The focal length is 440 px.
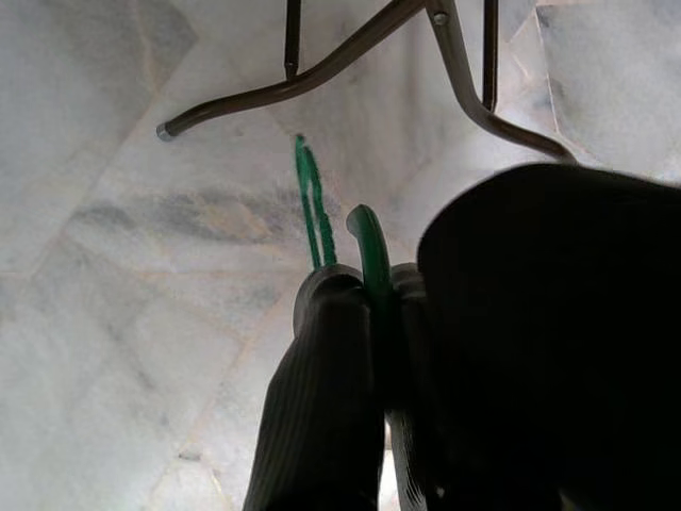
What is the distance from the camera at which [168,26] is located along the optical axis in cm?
64.7

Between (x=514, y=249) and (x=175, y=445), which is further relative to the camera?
(x=175, y=445)

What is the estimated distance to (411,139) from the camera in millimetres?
663

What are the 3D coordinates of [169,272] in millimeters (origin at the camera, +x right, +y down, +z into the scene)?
(-258, 27, 635)

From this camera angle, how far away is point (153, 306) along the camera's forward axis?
0.633 m

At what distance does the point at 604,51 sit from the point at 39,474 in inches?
42.26

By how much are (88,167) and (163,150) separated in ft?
0.367

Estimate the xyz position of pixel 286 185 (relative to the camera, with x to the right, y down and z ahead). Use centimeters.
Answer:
(-8.6, -10.2, 64.9)

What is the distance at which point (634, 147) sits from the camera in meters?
0.680

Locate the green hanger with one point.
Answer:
(367, 249)

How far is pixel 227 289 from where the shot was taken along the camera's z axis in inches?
25.12

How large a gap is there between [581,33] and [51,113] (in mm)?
825

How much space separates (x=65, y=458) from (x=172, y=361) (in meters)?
0.208

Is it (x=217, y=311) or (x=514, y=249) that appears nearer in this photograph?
(x=514, y=249)

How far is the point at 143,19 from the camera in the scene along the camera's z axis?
2.120 feet

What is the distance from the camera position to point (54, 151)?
63.3cm

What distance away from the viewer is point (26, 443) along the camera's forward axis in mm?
624
